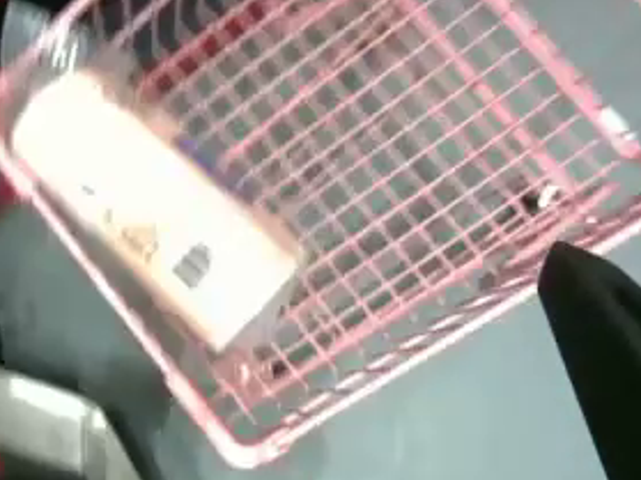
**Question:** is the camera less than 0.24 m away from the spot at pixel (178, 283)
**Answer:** no

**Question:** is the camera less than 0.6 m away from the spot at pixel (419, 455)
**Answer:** no

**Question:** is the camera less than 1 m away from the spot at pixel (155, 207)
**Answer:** yes

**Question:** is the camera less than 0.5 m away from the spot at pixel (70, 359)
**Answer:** no

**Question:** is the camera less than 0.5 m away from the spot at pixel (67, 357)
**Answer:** no

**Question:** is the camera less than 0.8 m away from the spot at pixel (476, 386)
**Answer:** no

